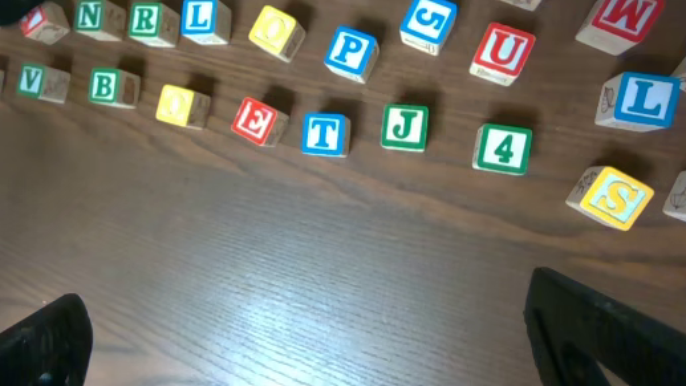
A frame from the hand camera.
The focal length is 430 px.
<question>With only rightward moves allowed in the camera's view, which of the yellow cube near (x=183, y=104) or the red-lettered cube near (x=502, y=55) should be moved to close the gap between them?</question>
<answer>The yellow cube</answer>
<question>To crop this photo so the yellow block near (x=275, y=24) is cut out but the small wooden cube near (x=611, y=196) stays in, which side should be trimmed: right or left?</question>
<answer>Left</answer>
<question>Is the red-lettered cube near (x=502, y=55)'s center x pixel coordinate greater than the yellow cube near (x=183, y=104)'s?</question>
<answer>Yes</answer>
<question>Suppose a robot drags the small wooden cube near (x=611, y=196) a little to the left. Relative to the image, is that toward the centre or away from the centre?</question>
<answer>Toward the centre</answer>
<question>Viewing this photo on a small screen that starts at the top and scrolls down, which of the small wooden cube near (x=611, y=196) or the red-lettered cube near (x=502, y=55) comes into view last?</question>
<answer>The small wooden cube</answer>
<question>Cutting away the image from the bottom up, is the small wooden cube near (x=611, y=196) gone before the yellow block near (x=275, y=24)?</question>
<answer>Yes</answer>
